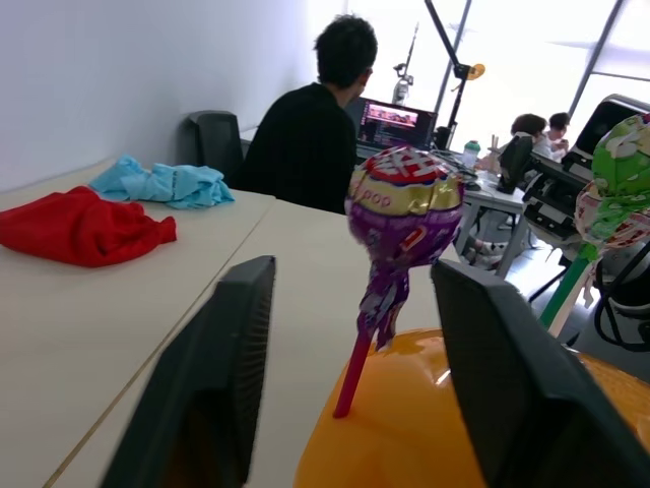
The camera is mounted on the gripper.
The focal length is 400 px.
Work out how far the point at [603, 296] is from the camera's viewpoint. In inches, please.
Roughly 15.1 in.
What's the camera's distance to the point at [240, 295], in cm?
Roughly 7.4 cm.
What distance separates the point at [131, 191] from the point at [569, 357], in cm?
75.6 cm or so.
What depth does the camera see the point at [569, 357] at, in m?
0.066 m, roughly.
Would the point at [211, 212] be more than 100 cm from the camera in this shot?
no
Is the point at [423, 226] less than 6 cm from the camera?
no
